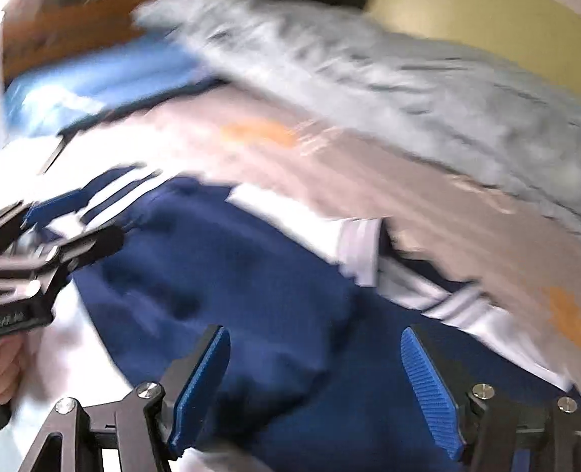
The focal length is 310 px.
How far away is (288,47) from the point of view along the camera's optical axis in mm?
584

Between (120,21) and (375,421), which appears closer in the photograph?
(375,421)

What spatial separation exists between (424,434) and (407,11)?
1.030 m

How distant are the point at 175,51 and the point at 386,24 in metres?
0.637

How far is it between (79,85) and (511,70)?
38.04 inches

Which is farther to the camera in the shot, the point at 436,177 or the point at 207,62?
the point at 207,62

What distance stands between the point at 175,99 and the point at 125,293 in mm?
539

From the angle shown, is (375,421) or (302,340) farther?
(302,340)

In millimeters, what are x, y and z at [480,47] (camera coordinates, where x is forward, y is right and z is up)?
(648, 536, 562)

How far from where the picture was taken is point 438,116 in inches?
20.77

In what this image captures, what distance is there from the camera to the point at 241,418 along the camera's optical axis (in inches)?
6.07

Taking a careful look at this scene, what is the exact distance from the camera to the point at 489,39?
0.620 m

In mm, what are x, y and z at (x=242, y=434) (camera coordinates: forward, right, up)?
(153, -31, -115)

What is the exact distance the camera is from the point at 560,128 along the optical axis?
0.477m

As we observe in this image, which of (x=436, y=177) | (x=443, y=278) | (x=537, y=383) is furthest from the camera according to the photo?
(x=436, y=177)

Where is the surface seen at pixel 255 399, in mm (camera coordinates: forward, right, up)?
(161, -22, -94)

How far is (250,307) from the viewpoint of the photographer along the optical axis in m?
0.212

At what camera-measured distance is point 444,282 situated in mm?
316

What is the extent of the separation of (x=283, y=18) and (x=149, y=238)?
2.053 feet

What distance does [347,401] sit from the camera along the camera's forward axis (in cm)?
17.7

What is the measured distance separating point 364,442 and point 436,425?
11.5 cm

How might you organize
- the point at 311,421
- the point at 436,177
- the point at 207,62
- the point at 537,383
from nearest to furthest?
the point at 311,421
the point at 537,383
the point at 436,177
the point at 207,62

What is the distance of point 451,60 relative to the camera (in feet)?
2.020
